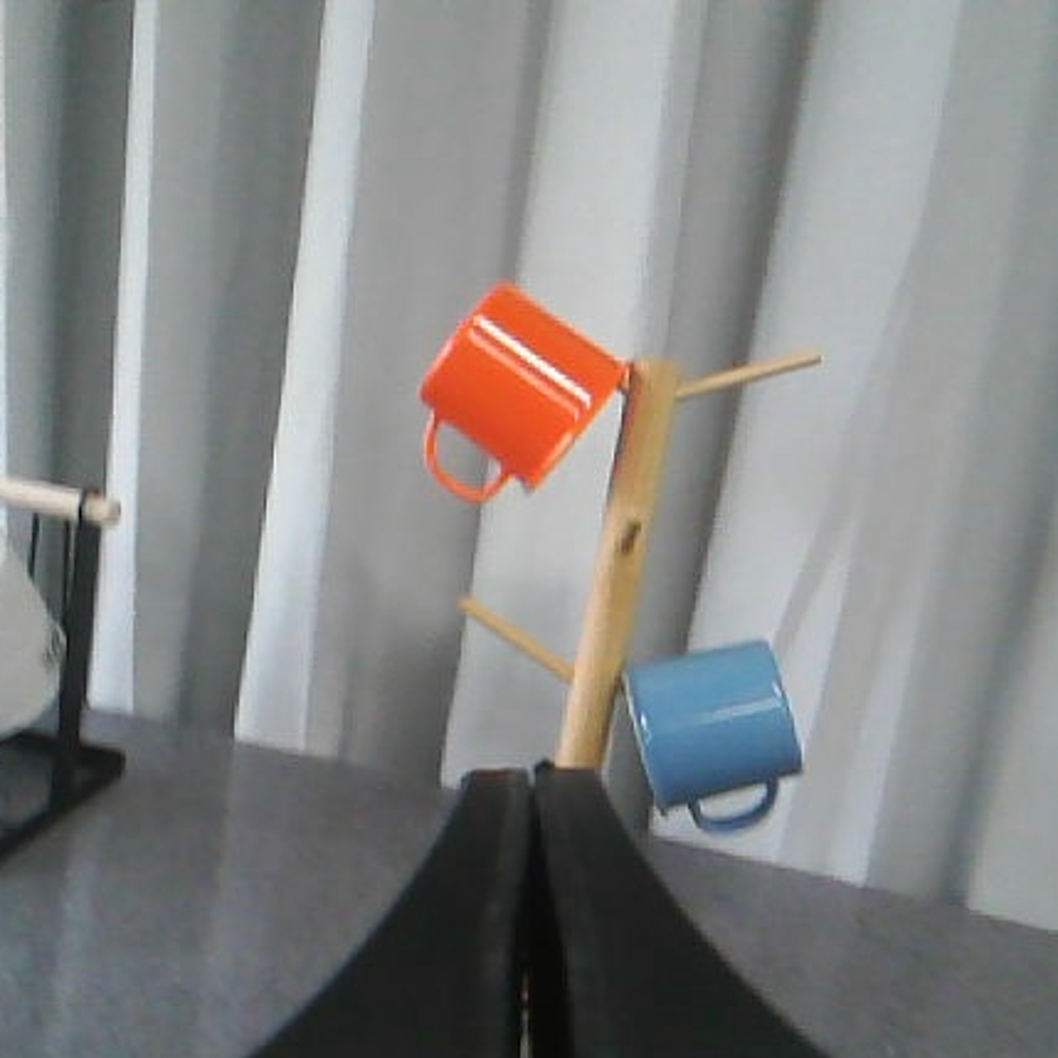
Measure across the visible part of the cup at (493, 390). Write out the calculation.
Actual span ≈ 6.7 cm
Edges: (443, 350), (566, 449)
Apparent span = √((566 − 443)² + (449 − 350)²) = 158 px
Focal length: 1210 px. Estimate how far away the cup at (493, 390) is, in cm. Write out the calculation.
Depth = focal length × actual span / apparent span = 1210 × 6.7 / 158 = 51.3 cm
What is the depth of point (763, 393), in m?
0.663
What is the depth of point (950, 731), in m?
0.690
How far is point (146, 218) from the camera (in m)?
0.719
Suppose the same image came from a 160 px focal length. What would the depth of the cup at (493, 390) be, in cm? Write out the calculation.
Depth = focal length × actual span / apparent span = 160 × 6.7 / 158 = 6.8 cm
